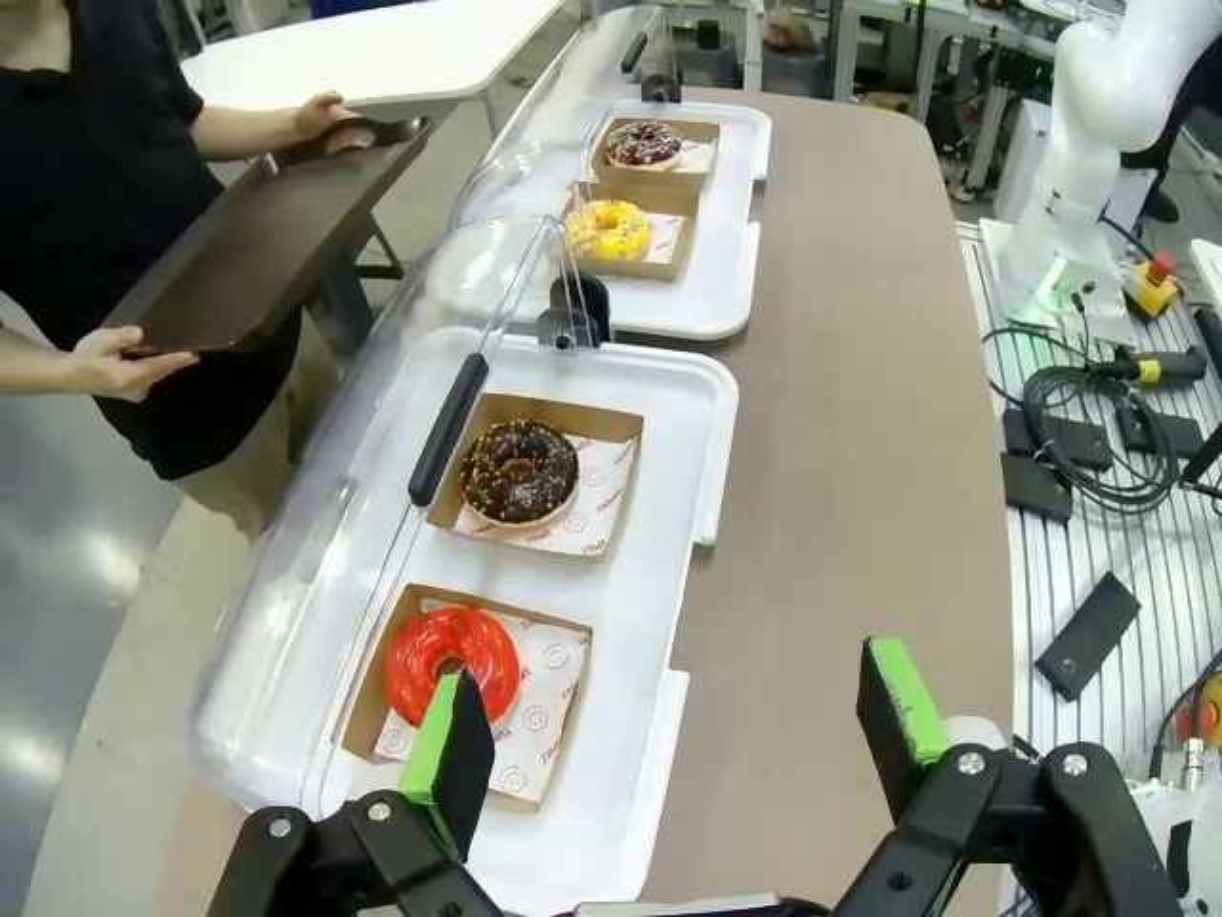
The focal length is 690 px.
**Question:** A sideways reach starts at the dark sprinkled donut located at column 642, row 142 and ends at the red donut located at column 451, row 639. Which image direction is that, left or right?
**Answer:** Left.

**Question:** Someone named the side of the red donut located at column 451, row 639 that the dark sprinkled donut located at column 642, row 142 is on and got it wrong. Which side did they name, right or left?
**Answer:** Left.

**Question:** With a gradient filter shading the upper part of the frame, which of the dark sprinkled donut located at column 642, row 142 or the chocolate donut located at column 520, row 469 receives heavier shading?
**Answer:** The dark sprinkled donut.

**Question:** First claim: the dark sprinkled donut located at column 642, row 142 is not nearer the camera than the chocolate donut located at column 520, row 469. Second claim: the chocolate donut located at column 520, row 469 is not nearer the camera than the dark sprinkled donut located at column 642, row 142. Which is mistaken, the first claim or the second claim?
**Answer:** The second claim.

